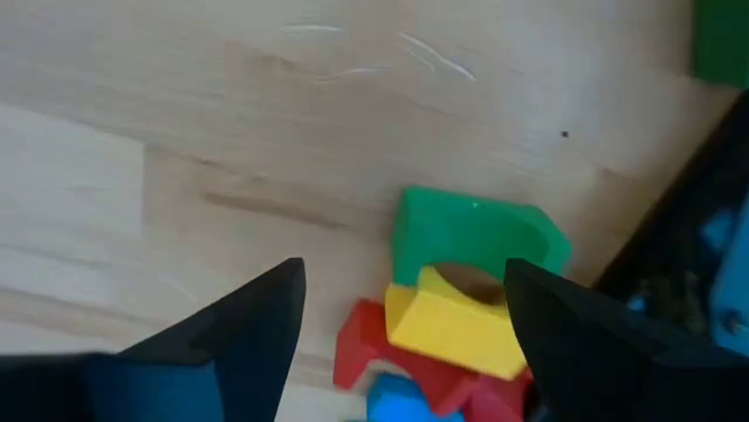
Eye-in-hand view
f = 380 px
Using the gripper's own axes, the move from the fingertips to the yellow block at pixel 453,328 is 2.1 centimetres right, 4.0 centimetres down and 2.6 centimetres forward.
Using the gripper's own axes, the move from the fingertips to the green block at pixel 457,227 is 2.0 centimetres right, 0.0 centimetres up and 3.2 centimetres forward.
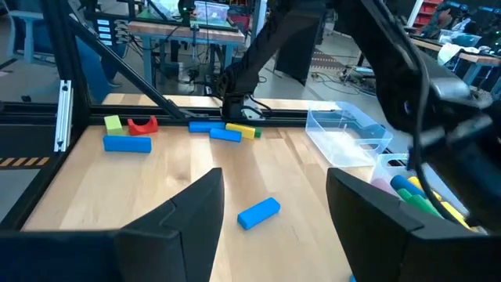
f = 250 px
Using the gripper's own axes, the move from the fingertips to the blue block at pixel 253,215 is 0.5 centimetres left, 20.5 centimetres down and 24.6 centimetres forward.
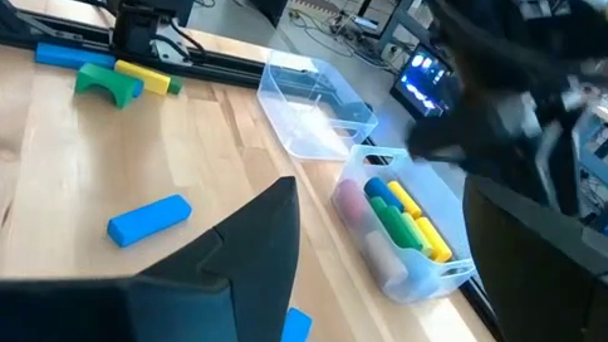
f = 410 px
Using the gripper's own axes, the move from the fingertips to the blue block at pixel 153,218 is 19.0 centimetres left, 16.3 centimetres down and 24.2 centimetres forward.
